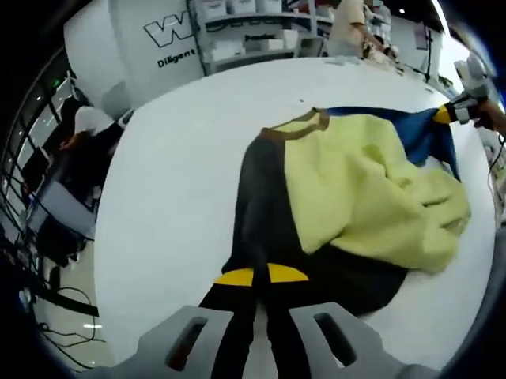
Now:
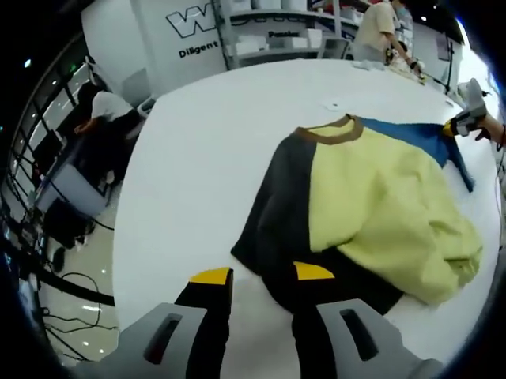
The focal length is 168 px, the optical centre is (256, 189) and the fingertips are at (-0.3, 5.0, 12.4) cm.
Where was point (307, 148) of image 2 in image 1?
[276, 147]
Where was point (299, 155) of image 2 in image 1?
[268, 155]
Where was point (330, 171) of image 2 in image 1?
[303, 166]
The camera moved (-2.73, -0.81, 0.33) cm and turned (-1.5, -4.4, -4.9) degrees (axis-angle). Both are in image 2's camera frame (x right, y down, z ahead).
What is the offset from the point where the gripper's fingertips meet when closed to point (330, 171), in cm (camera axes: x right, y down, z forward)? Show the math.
Match in image 1: (303, 166)
Lens distortion: too large to triangulate
Depth by eye ≈ 19.9 cm
Right of the camera ≈ 9.4 cm
Down from the camera ≈ -2.2 cm
Offset = (right, down, depth) - fingertips = (9.4, -2.2, 19.9) - (-0.3, 5.0, 12.4) = (9.7, -7.2, 7.5) cm
Between the fingers? no
